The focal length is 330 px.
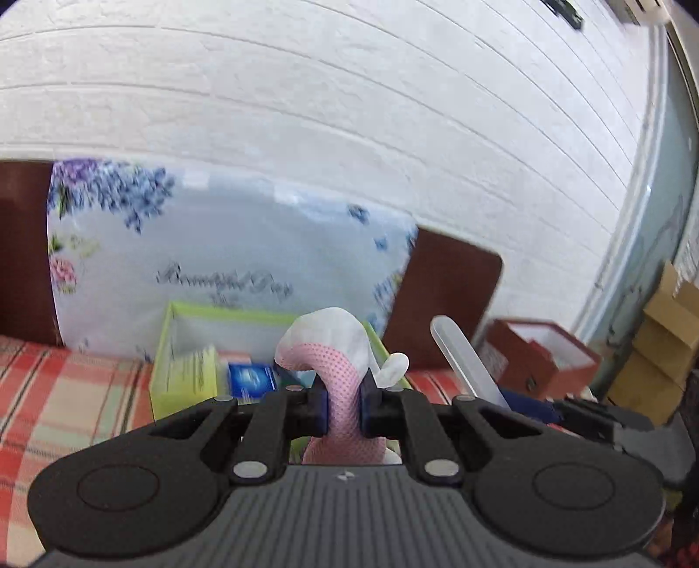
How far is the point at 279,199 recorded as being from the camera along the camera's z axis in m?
0.36

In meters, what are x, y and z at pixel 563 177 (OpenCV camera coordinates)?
(0.444, -0.241, 0.517)

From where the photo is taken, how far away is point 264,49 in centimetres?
28.2

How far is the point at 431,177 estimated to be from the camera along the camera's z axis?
429 mm

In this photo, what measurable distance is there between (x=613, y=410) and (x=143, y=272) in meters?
0.51

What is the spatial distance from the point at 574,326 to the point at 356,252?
2.566ft

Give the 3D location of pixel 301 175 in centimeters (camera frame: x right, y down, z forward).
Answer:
(-5.2, -14.6, 37.2)

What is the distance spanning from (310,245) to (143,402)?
28.1 centimetres

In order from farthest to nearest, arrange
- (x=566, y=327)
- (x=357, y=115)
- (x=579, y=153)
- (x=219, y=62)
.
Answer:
1. (x=566, y=327)
2. (x=579, y=153)
3. (x=357, y=115)
4. (x=219, y=62)

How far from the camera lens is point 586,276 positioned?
27.70 inches

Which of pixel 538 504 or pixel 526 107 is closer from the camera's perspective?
pixel 538 504

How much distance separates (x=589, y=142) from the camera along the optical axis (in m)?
0.50

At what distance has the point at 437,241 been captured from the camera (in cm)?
45.7

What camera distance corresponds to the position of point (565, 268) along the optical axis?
2.109 ft

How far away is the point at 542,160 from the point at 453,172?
220 mm

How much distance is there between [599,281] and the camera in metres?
0.73

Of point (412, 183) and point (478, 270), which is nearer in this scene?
point (412, 183)
